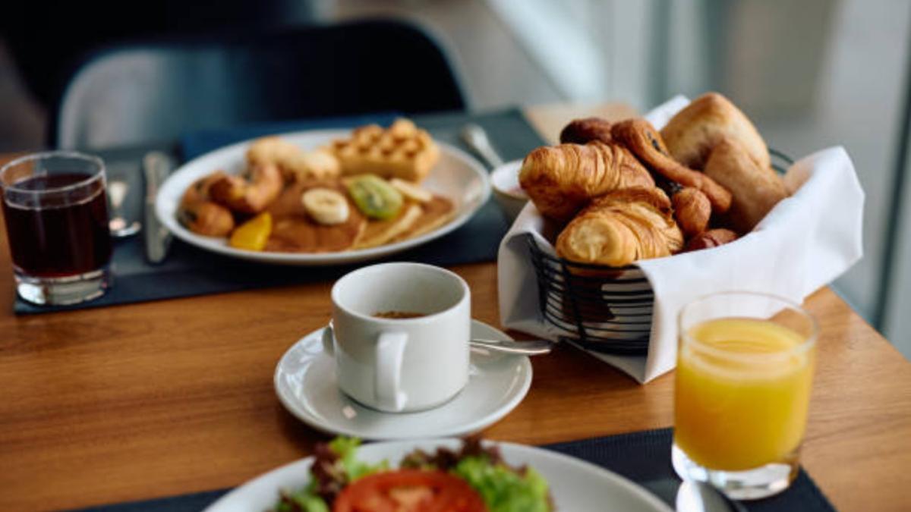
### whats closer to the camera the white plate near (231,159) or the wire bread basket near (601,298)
The wire bread basket

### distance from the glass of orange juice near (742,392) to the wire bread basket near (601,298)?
Roughly 6.1 inches

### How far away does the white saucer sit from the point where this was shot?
Roughly 37.3 inches

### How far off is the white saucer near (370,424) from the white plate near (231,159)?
Roughly 19.9 inches

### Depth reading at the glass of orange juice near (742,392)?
Roughly 34.5 inches

